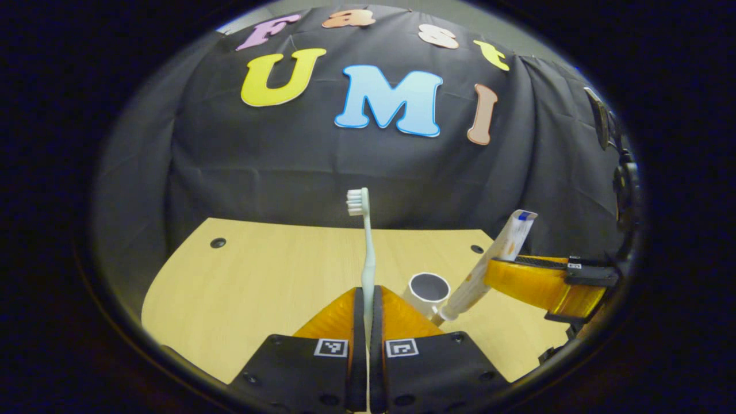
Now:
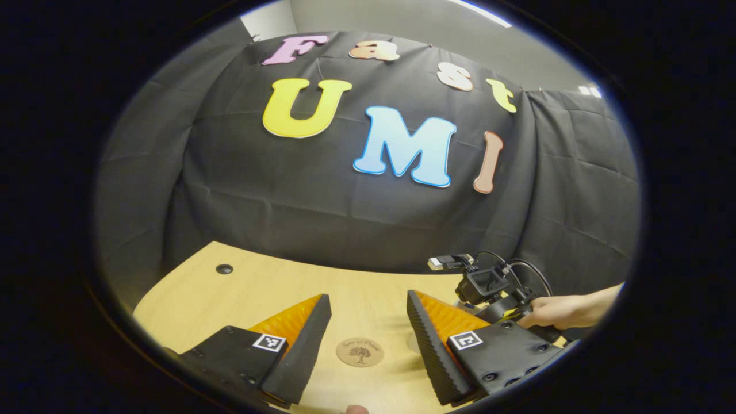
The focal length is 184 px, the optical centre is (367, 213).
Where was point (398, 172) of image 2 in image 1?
[382, 124]
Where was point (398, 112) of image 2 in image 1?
[377, 69]
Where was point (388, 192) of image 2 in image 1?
[374, 145]
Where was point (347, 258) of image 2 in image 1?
[339, 217]
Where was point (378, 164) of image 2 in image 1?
[360, 117]
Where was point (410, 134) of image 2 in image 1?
[392, 87]
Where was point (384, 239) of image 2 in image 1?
[375, 194]
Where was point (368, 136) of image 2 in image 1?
[348, 93]
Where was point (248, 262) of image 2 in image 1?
[241, 233]
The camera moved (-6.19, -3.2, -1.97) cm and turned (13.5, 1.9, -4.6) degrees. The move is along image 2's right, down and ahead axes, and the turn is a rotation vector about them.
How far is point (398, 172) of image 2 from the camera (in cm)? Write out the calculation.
Match in image 1: (382, 124)
Lens distortion: too large to triangulate
Depth ≈ 69.9 cm
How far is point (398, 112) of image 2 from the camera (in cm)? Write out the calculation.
Match in image 1: (377, 69)
Lens distortion: too large to triangulate
Depth ≈ 66.5 cm
